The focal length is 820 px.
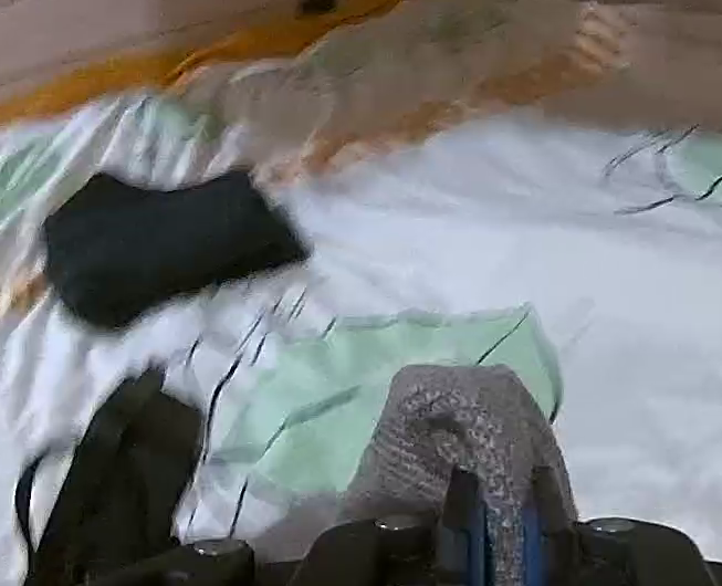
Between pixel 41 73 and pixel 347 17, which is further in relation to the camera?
pixel 347 17

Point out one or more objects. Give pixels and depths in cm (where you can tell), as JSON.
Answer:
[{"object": "folded black garment", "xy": [168, 240], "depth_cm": 74.7}, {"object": "grey garment", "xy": [462, 422]}]

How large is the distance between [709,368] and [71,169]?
0.76 metres

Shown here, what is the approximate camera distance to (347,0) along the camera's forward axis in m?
1.39

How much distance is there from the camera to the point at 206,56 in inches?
48.73

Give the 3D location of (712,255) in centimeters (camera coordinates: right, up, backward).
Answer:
(26.7, 2.9, -59.0)

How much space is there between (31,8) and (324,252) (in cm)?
72.1

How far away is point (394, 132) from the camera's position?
1.02m

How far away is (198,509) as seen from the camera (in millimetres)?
465

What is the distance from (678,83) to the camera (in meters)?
1.01

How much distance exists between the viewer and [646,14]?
1.14m

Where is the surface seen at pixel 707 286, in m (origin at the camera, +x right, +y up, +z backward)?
(0.251, 0.005, -0.564)

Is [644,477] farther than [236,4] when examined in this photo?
No

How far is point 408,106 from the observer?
3.523ft

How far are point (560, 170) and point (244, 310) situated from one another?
373 mm

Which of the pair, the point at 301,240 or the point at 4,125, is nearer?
the point at 301,240

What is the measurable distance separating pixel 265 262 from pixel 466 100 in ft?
1.53

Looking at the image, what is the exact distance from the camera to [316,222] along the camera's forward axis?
81.2 centimetres
